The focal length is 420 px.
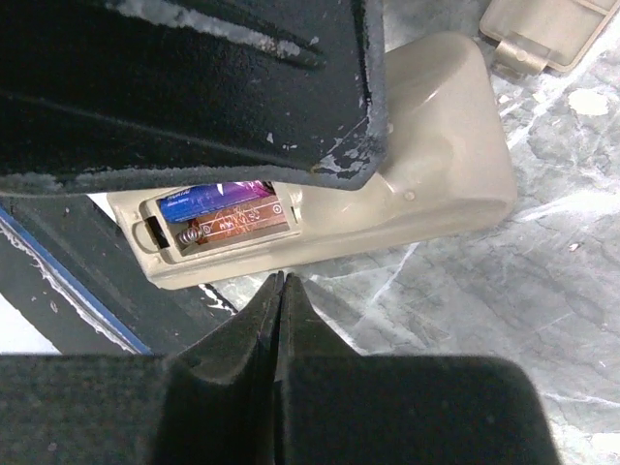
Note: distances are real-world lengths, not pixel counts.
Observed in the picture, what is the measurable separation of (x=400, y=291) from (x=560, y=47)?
0.081 metres

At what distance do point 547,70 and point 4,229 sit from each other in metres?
0.238

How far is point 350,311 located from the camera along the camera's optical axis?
0.152 m

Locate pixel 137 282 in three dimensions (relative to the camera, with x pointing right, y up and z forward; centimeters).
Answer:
(-7.9, -2.3, 19.0)

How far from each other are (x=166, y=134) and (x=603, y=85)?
0.327ft

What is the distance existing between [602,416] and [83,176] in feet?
0.516

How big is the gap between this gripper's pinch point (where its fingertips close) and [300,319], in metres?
0.050

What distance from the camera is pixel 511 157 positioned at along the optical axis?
0.368 ft

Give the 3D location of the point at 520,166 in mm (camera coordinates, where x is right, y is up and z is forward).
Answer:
(56, 18, 112)

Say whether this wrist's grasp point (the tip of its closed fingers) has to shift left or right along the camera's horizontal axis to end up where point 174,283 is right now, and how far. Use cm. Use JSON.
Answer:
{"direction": "left", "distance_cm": 4.1}

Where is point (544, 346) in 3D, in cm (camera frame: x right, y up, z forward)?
(7.2, -3.5, 13.0)

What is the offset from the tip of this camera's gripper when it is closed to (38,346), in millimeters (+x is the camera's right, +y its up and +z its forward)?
(-151, -49, 93)

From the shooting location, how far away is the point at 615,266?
11.3cm

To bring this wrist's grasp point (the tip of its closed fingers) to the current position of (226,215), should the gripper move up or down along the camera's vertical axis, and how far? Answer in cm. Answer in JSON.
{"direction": "up", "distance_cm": 2.3}

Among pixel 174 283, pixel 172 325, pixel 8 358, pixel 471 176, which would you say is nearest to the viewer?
pixel 8 358

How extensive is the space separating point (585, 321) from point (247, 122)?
0.373 ft

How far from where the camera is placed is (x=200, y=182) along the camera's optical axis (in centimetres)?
6.5

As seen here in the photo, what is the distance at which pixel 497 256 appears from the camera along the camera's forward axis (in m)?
0.124

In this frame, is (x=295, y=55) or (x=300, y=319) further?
(x=300, y=319)

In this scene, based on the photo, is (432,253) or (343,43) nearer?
(343,43)

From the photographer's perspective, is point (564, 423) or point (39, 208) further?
point (39, 208)

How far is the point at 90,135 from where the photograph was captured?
0.053 metres

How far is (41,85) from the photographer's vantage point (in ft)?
0.161

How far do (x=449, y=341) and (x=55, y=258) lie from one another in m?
0.185

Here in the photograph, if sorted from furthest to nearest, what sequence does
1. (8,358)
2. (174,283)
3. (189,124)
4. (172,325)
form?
(172,325)
(174,283)
(189,124)
(8,358)

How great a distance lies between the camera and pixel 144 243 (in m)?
0.147

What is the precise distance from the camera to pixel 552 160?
0.109 m
